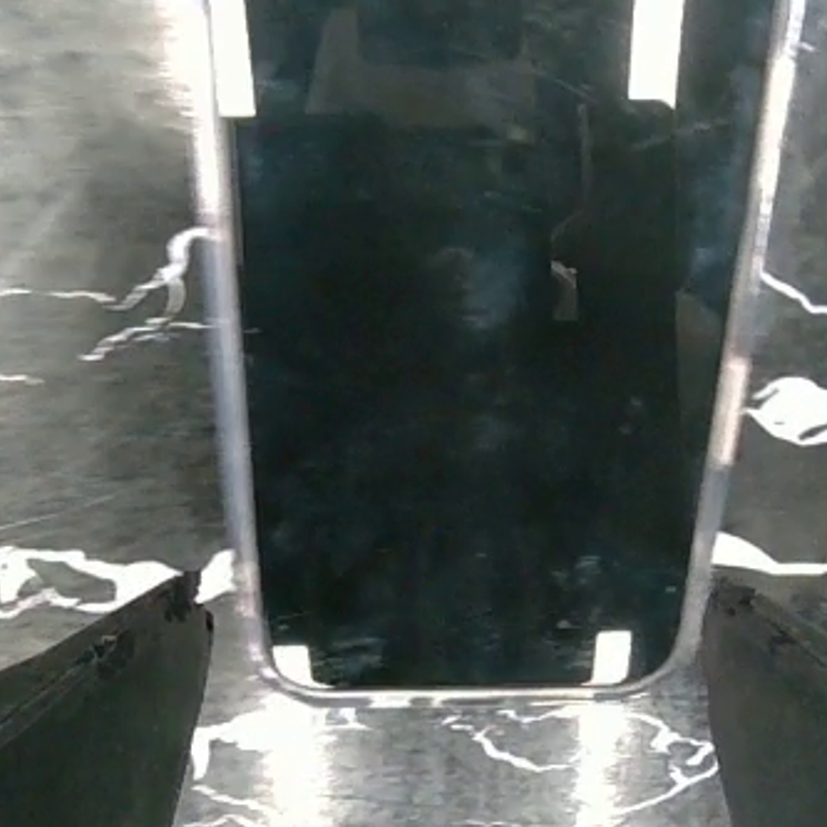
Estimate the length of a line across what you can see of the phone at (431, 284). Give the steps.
Actual span ≈ 7.6 cm
Endpoints: (207, 284), (728, 284)
Span in pixels = 728 − 207 = 521 px
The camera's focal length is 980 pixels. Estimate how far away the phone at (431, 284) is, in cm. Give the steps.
Depth = focal length × actual span / span in pixels = 980 × 7.6 / 521 = 14.3 cm
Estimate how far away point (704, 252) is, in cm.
13.7
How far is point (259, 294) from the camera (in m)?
0.140
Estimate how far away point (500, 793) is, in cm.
18.7
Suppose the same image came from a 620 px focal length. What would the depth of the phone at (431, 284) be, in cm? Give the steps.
Depth = focal length × actual span / span in pixels = 620 × 7.6 / 521 = 9.0 cm
